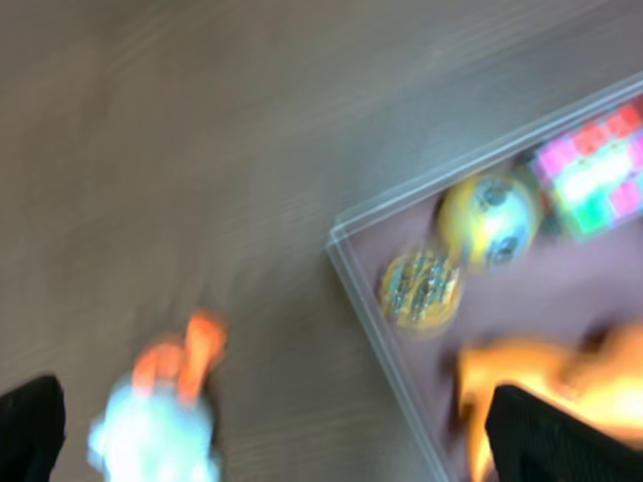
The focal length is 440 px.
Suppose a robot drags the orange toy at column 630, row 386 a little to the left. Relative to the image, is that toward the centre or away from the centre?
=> toward the centre
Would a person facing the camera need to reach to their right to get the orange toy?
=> no
